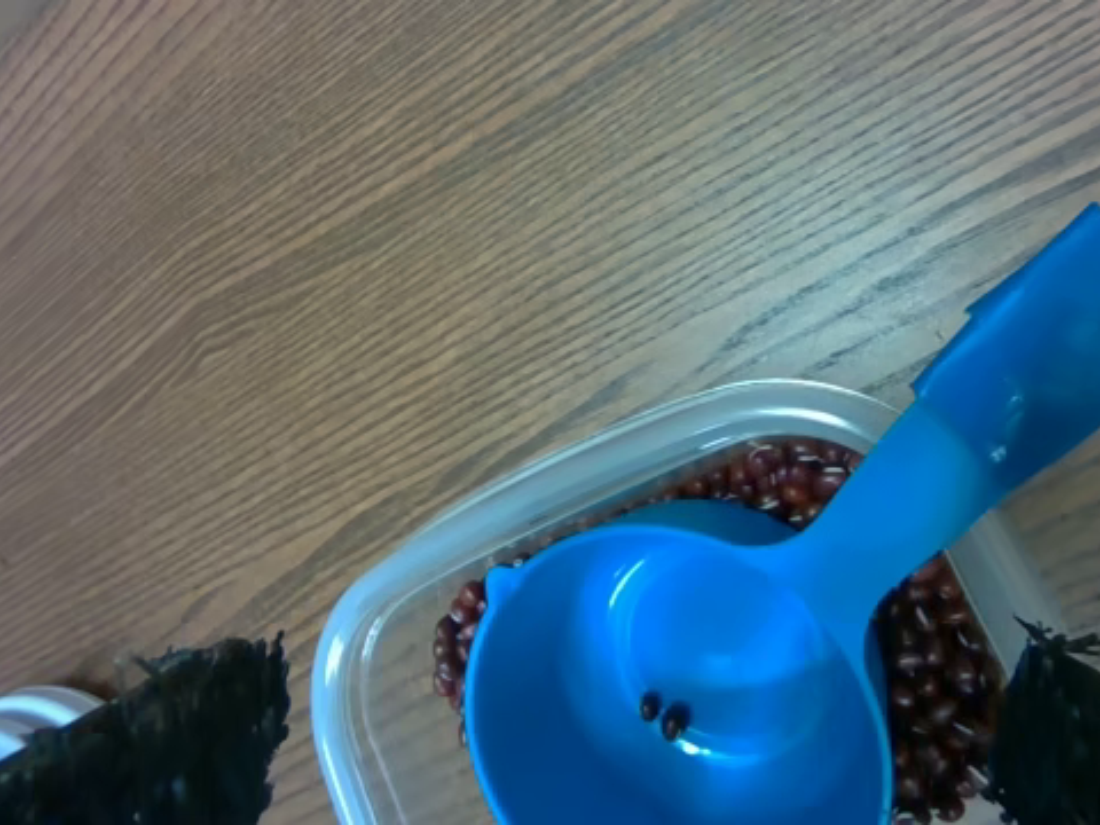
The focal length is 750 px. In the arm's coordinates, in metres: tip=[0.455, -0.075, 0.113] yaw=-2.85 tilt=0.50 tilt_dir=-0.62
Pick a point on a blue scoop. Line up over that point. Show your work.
Blue scoop: at (700, 606)
Where the gripper would land: (791, 520)
Error right in the picture ≈ -0.017 m
Error up in the picture ≈ -0.016 m
Picture right, in the arm's axes = (cos(yaw), sin(yaw)) = (cos(-2.85), sin(-2.85)) = (-0.958, -0.287)
Picture up, in the arm's axes = (-sin(yaw), cos(yaw)) = (0.287, -0.958)
Move = error right * picture right + error up * picture up = -0.017 * (-0.958, -0.287) + (-0.016) * (0.287, -0.958) = (0.012, 0.020) m
Target = tip + move = (0.455, -0.075) + (0.012, 0.020) = (0.467, -0.055) m
Distance to move = sqrt(0.012^2 + 0.020^2) = 0.023 m
Lined up already (within 0.02 m)? 0.023 >= 0.02, so no
